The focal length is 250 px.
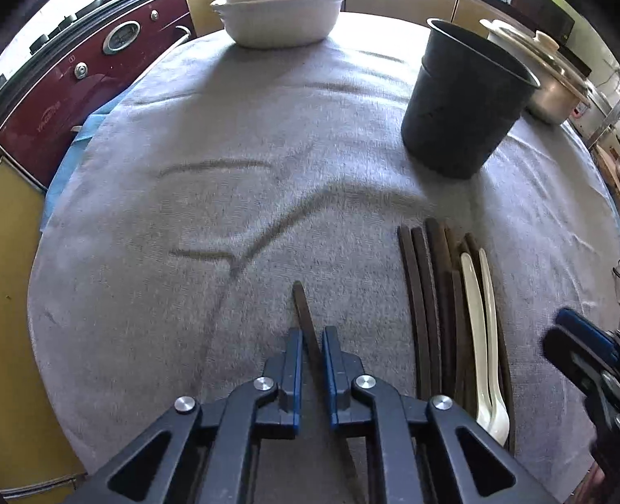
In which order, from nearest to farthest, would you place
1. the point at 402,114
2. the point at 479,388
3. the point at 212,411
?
1. the point at 212,411
2. the point at 479,388
3. the point at 402,114

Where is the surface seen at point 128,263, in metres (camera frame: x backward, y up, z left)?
(-0.143, -0.006, 0.127)

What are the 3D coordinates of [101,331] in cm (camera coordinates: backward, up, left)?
(-12.5, -5.3, 14.8)

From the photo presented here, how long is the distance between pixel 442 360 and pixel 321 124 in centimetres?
18.7

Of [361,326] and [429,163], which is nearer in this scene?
[361,326]

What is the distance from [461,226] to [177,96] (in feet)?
0.99

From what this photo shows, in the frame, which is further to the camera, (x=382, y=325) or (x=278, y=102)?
(x=278, y=102)

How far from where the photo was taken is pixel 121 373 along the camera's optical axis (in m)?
0.12

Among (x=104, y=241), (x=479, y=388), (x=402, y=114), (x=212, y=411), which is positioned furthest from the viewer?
(x=402, y=114)

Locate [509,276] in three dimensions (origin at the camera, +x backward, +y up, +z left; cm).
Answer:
(-13.7, -1.4, -14.2)

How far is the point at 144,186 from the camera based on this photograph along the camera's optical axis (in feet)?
0.55

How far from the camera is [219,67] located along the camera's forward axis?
0.772 ft

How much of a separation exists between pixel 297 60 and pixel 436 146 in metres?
0.20

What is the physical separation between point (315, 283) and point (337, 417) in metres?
0.08

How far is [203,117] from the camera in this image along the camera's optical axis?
194 mm

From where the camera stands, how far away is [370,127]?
183 mm

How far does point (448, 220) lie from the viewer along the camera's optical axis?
0.15 meters

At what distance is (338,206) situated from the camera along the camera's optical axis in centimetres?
15.5

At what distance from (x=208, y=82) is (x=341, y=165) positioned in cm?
19.9

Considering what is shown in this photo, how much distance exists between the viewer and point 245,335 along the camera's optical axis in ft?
0.42

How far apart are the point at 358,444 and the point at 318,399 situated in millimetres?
36

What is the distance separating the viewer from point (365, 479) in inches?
3.74
